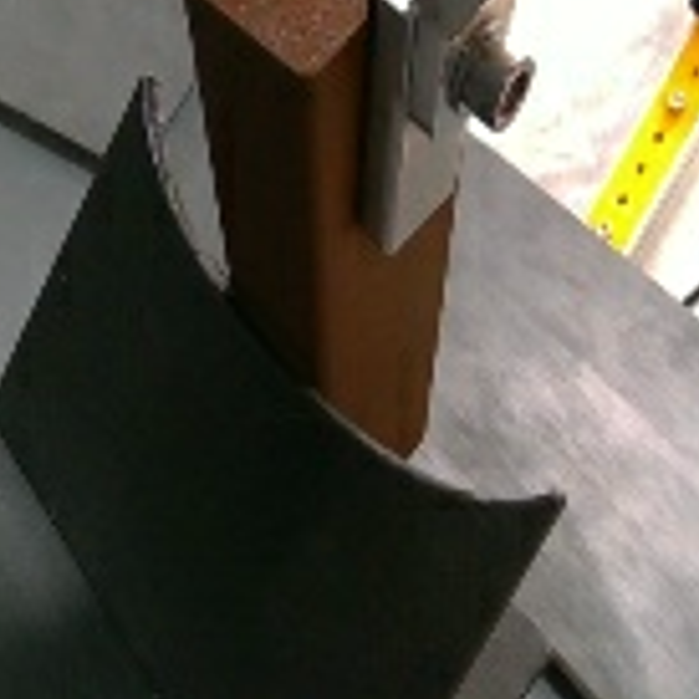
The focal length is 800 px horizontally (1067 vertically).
The distance from the camera to the spot at pixel (446,681) is 0.139 metres.
The distance from the camera to the spot at pixel (390,125) is 0.111 metres.
The distance from the camera to the spot at pixel (7,334) is 0.233 metres.
The distance from the camera to the spot at pixel (17,380) is 0.192 metres.
The distance from the camera to the spot at pixel (380,109) is 0.112 metres.
The distance from the camera to the spot at pixel (558,660) is 0.350 metres.
